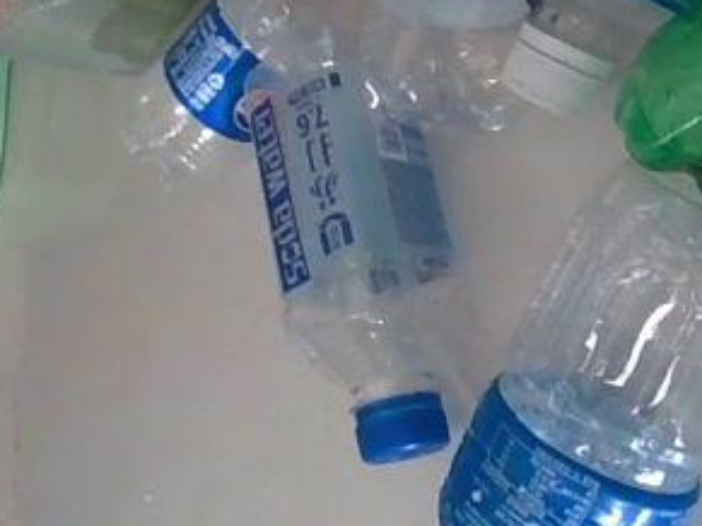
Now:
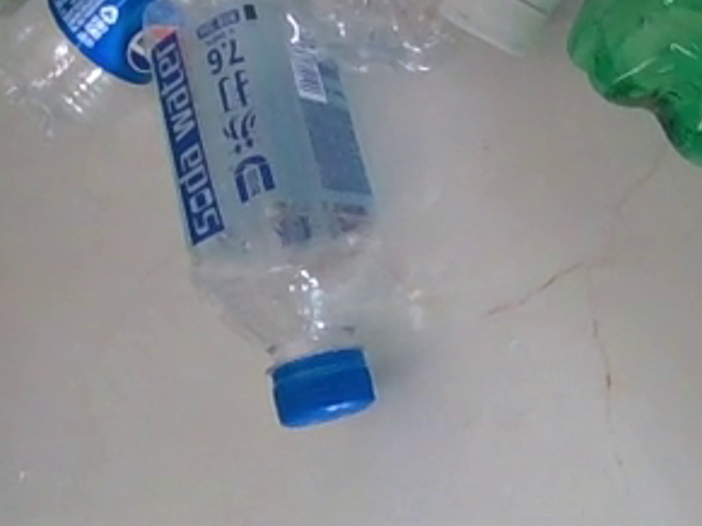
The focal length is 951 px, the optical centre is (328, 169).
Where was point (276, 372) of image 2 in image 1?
[358, 412]
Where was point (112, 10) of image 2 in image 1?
[218, 77]
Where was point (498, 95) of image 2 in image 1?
[566, 153]
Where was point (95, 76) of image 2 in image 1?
[205, 136]
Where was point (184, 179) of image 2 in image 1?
[277, 233]
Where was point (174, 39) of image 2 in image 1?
[269, 105]
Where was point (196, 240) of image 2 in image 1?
[287, 288]
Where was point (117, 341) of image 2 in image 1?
[230, 378]
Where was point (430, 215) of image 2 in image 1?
[505, 267]
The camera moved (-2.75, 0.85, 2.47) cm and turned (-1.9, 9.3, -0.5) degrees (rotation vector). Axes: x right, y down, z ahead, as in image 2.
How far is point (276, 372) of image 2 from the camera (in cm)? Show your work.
Match in image 1: (358, 412)
Lens distortion: small
Corrected for the turn = (358, 412) rotated by (1.9, -9.3, 0.5) degrees = (201, 380)
Disparity in x = 201 - 276 = -75 px
Pixels from centre = 201 - 328 = -127 px
Depth = (focal length * move right - pixels from centre * move ahead) / disparity = (951 * (-2.75) - (-127) * 2.47) / (-75) = (-2615.25 - (-313.69)) / (-75) = -2301.56 / (-75) = 30.7 cm
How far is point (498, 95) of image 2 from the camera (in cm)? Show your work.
Match in image 1: (566, 153)
Lens distortion: small
Corrected for the turn = (566, 153) rotated by (1.9, -9.3, 0.5) degrees = (407, 124)
Disparity in x = 407 - 498 = -91 px
Pixels from centre = 407 - 328 = 79 px
Depth = (focal length * move right - pixels from centre * move ahead) / disparity = (951 * (-2.75) - 79 * 2.47) / (-91) = (-2615.25 - 195.13) / (-91) = -2810.38 / (-91) = 30.9 cm
